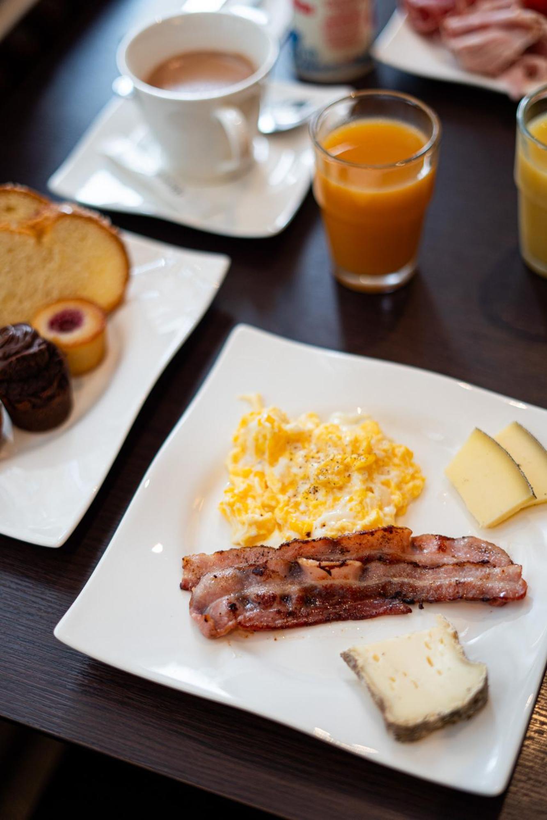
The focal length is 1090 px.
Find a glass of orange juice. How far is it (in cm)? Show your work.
Position in the image: (374, 183)
Endpoints: (371, 290), (378, 92)
Apparent size = √((378 − 371)² + (290 − 92)²) = 198 px
Real size ≈ 11.1 cm
Distance from the camera = focal length × real size ÷ apparent size = 1090 × 11.1 ÷ 198 = 61.1 cm
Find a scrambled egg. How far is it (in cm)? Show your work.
Position in the image: (313, 477)
Endpoints: (229, 479), (421, 474)
Apparent size = √((421 − 229)² + (479 − 474)²) = 192 px
Real size ≈ 9.6 cm
Distance from the camera = focal length × real size ÷ apparent size = 1090 × 9.6 ÷ 192 = 54.5 cm
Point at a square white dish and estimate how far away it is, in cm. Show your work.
Position in the image: (198, 202)
Endpoints: (50, 178), (311, 170)
Apparent size = √((311 − 50)² + (178 − 170)²) = 261 px
Real size ≈ 16.5 cm
Distance from the camera = focal length × real size ÷ apparent size = 1090 × 16.5 ÷ 261 = 68.9 cm
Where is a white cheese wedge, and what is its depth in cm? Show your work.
Position in the image: (420, 680)
Endpoints: (342, 656), (486, 693)
Apparent size = √((486 − 342)² + (693 − 656)²) = 149 px
Real size ≈ 6.5 cm
Distance from the camera = focal length × real size ÷ apparent size = 1090 × 6.5 ÷ 149 = 47.6 cm
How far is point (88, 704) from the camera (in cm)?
50.6
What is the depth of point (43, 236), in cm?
62.0
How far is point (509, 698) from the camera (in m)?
0.475
